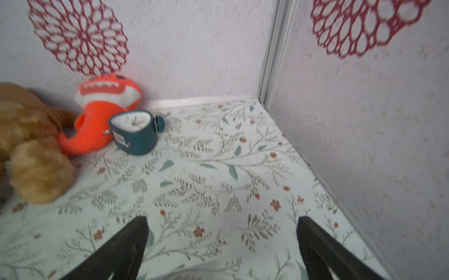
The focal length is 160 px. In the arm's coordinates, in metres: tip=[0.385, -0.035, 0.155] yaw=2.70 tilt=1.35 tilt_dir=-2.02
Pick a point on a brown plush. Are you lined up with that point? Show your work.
Brown plush: pixel (49, 183)
Where the gripper would land if it went straight down: below the picture
Gap right in the picture: about -0.264 m
Gap up in the picture: about 0.099 m
Picture right, in the arm's axes = (cos(yaw), sin(yaw)) = (cos(2.70), sin(2.70)) = (-0.904, 0.427)
Picture up, in the arm's axes = (-sin(yaw), cos(yaw)) = (-0.427, -0.904)
Move = gap right * picture right + gap up * picture up = -0.264 * (-0.904, 0.427) + 0.099 * (-0.427, -0.904) = (0.196, -0.202) m
Target = tip + move = (0.385, -0.035) + (0.196, -0.202) = (0.581, -0.237) m
Length of the move = sqrt(0.196^2 + (-0.202)^2) = 0.281 m
Lined up (within 0.02 m)? 0.281 >= 0.02, so no
